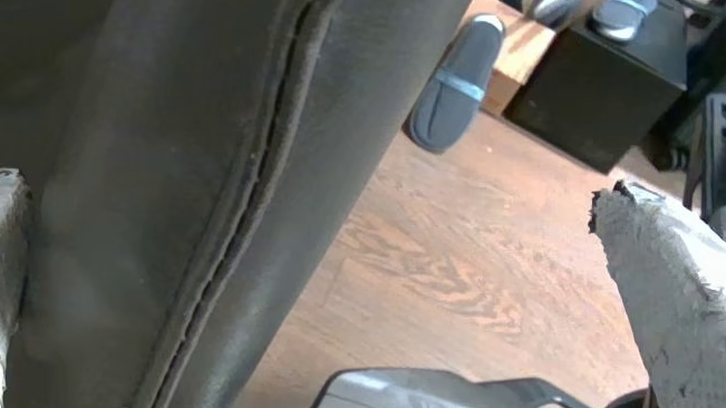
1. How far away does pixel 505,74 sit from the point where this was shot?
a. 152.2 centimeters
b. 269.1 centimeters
a.
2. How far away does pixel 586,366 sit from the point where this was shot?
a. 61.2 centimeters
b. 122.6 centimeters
b.
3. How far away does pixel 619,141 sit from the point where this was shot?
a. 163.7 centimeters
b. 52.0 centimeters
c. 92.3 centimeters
a.
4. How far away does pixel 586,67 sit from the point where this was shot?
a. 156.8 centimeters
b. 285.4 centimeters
a.
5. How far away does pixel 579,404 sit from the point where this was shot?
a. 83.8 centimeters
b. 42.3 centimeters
a.
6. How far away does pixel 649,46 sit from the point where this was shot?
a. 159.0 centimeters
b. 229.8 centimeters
a.
